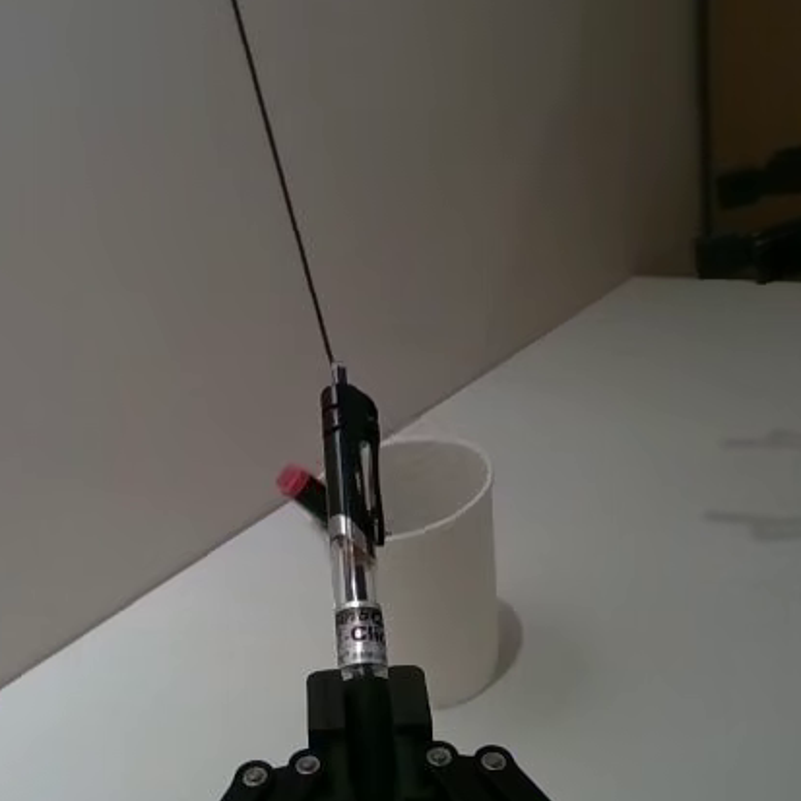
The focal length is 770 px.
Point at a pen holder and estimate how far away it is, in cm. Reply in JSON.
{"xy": [435, 590], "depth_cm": 33.3}
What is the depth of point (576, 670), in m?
0.380
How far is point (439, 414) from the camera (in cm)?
65.1
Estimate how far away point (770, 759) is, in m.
0.319
